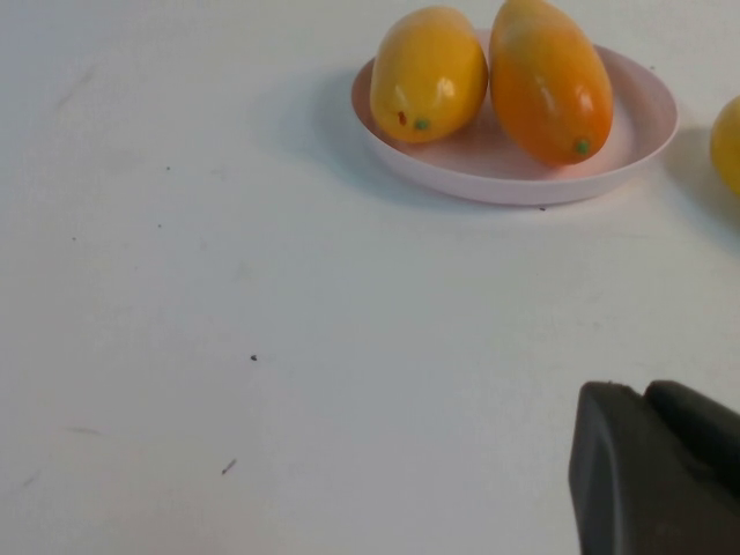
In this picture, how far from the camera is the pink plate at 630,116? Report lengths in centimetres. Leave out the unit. 41.4
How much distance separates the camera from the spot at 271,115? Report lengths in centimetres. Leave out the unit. 43.3
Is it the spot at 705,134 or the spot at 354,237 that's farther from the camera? spot at 705,134
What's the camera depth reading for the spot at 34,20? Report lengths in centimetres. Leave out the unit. 54.4
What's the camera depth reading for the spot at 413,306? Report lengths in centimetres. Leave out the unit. 30.7
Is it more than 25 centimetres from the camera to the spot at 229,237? Yes.
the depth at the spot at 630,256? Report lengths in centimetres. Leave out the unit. 33.0
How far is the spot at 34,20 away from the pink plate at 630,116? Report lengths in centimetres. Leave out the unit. 44.5
